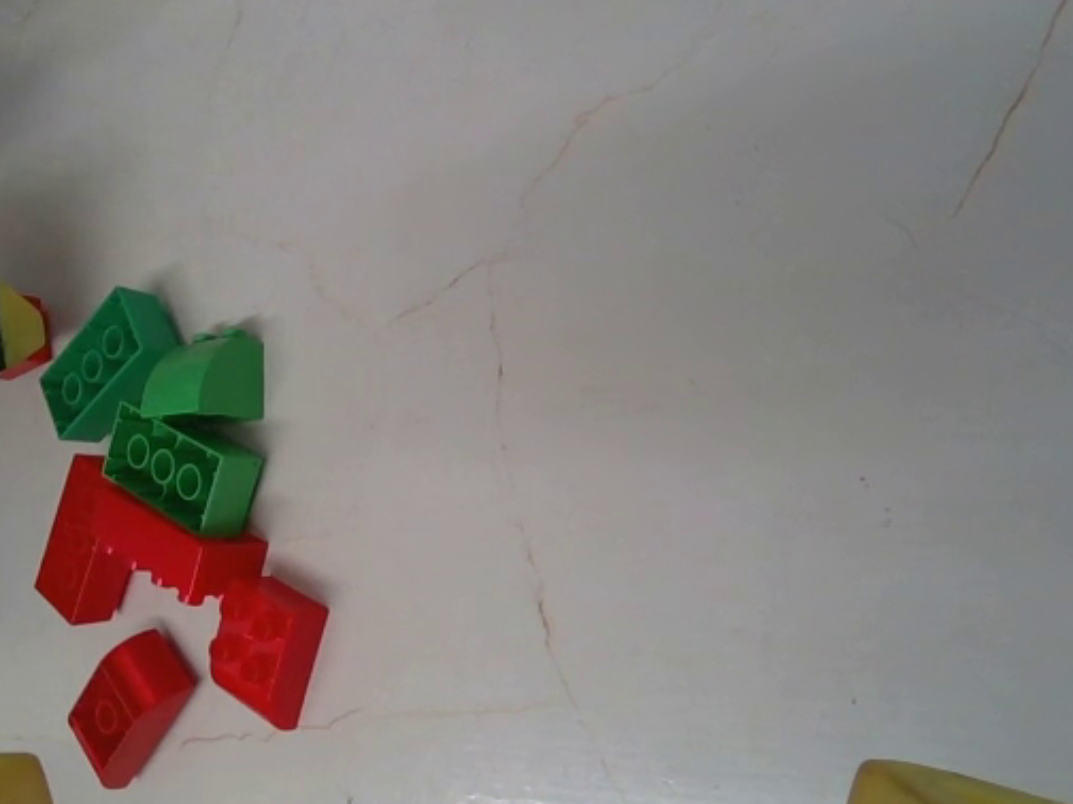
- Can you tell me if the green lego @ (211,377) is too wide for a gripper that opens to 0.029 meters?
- yes
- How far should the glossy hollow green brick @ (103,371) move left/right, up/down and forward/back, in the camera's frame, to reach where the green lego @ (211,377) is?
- 0.054 meters to the right, 0.008 meters down, 0.039 meters back
